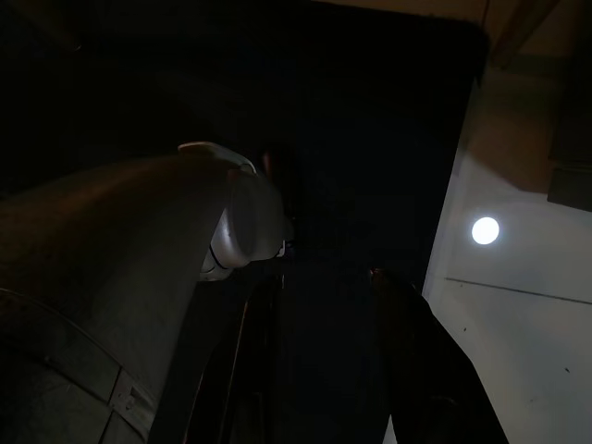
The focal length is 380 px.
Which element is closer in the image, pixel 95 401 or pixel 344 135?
pixel 95 401

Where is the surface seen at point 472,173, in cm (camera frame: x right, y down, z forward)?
(27.7, -6.8, 58.7)

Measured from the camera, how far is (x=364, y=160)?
58.2 centimetres

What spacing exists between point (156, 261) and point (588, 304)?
71.0 centimetres

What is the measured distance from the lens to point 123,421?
11.1cm

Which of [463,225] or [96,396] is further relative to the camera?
[463,225]

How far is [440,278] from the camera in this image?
24.19 inches

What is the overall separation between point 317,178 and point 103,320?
0.50m

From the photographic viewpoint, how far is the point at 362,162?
0.58 meters

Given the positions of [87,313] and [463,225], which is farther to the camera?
[463,225]

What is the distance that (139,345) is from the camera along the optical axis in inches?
4.75

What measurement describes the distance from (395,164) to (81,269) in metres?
0.53

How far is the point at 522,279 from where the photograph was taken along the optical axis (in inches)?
23.78

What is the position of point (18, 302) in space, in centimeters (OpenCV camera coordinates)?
(-7.1, 2.2, 9.5)

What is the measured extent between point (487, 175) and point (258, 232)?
44.7 centimetres

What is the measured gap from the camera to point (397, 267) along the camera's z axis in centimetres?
60.9

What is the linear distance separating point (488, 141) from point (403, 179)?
146mm

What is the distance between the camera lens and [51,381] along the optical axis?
0.305 ft

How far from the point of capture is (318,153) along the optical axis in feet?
1.91

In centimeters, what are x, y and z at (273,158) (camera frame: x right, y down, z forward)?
(-3.6, -9.1, 58.9)

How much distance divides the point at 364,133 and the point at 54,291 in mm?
525
